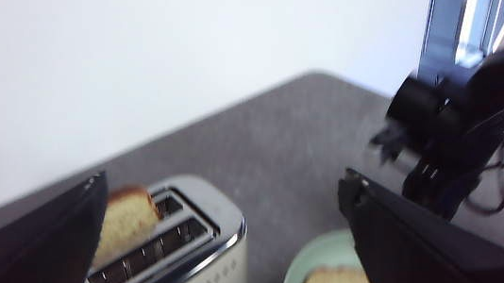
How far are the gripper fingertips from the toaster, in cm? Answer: The toaster sits 36.5 centimetres from the gripper's fingertips.
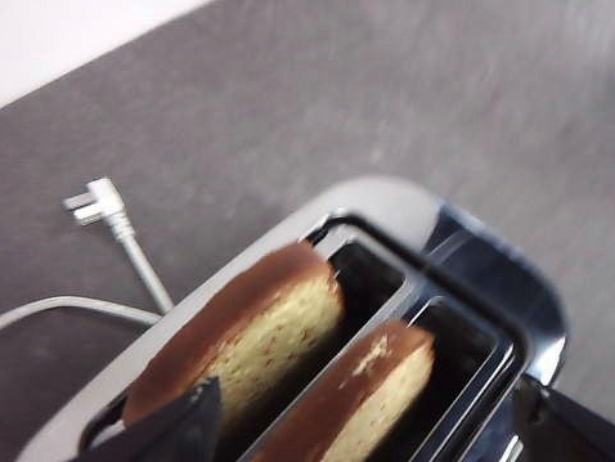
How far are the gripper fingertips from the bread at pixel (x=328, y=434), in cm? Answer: The bread at pixel (x=328, y=434) sits 7.4 centimetres from the gripper's fingertips.
